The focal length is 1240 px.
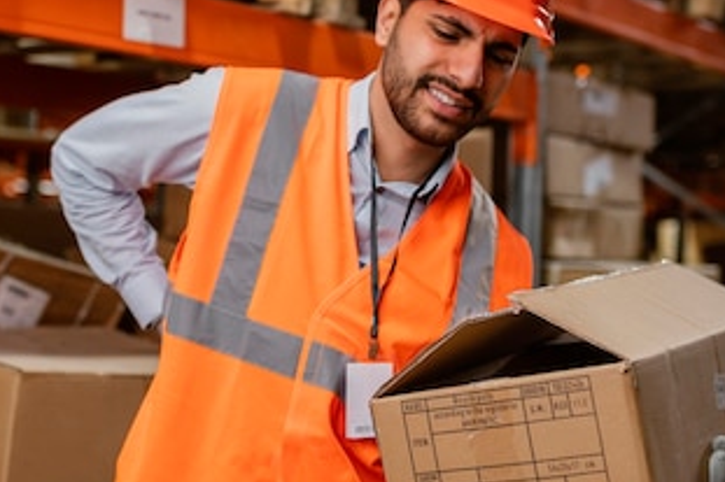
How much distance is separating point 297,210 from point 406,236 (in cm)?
22

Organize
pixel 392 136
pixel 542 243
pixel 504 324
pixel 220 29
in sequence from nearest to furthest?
pixel 504 324
pixel 392 136
pixel 220 29
pixel 542 243

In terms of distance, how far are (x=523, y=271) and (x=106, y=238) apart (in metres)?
0.85

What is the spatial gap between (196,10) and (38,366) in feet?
3.24

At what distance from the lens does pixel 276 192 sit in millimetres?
2264

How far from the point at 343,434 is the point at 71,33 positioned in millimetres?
1191

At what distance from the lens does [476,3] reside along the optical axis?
90.6 inches

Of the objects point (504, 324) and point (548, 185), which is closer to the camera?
point (504, 324)

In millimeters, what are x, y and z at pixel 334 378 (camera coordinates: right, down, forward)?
(-49, 242, 2163)

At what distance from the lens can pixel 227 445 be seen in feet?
7.07

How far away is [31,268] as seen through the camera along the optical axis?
3378 millimetres

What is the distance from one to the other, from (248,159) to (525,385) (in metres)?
0.70

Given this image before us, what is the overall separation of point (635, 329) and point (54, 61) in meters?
3.84

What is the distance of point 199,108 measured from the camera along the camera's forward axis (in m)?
2.30

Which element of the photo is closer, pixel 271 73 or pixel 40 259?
pixel 271 73

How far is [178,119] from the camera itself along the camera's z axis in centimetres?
231

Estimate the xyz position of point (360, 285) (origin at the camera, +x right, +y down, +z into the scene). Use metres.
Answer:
(0.00, 0.08, 2.21)

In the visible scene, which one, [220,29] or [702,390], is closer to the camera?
[702,390]

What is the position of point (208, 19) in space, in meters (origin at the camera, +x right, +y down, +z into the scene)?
(-0.39, -0.56, 3.11)

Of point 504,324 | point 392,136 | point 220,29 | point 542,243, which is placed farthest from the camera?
point 542,243

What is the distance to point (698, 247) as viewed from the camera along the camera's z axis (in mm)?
11271

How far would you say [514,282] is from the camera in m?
2.52

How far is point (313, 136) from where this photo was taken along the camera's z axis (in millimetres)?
2312
